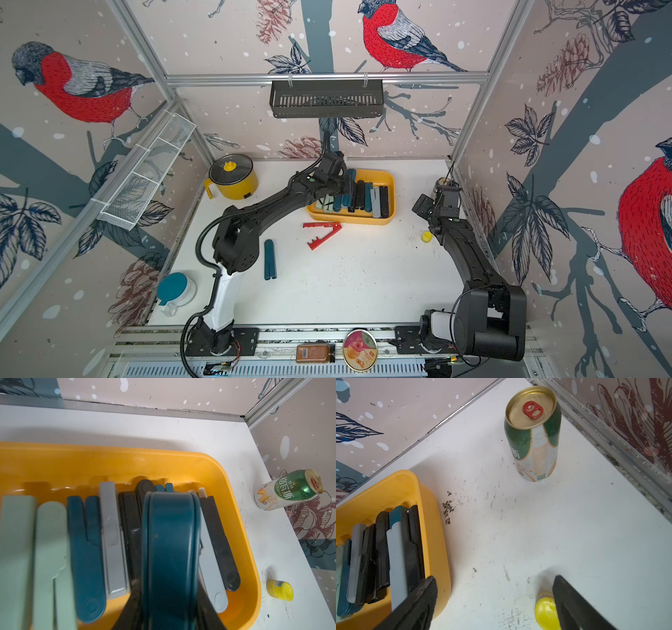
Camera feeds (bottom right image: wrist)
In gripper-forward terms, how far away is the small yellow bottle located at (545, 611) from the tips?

about 32 millimetres

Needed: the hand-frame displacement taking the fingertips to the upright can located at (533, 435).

right: 39 millimetres, then up: 80 millimetres, then forward: 101 millimetres

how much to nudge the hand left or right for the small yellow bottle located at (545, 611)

right: 58 millimetres

